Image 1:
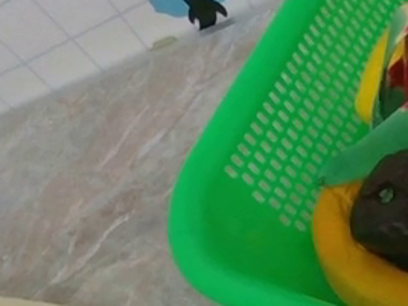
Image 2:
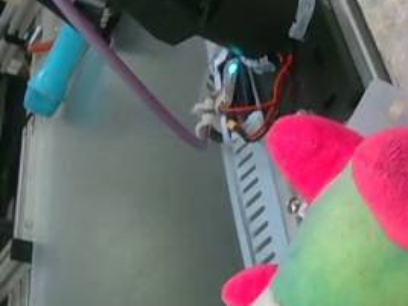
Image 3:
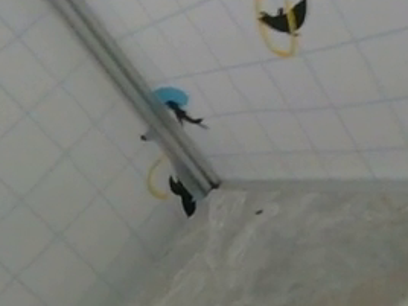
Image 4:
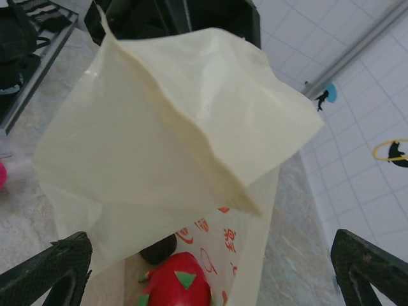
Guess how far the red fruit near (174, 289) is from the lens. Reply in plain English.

Around 0.311 meters.

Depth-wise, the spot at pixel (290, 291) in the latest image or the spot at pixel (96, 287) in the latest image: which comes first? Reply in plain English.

Pretty sure it's the spot at pixel (96, 287) in the latest image.

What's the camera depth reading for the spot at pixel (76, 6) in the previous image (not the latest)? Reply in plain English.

That's 0.884 meters.

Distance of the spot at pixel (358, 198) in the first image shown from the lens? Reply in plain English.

Approximately 0.293 meters.

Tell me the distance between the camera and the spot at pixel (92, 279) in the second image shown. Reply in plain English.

Estimated at 0.557 meters.

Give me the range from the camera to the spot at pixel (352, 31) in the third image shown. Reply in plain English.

Looks like 0.628 meters.

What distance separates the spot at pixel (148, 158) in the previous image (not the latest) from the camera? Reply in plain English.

I'd say 0.985 meters.

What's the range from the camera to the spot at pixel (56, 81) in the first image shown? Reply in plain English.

Close to 0.728 meters.

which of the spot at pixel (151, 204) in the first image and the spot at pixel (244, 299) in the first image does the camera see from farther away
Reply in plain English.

It would be the spot at pixel (151, 204) in the first image.

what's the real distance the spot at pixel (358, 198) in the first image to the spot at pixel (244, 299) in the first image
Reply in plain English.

About 0.085 meters.

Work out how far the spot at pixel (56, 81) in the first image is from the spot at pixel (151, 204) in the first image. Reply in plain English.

They're about 0.314 meters apart.

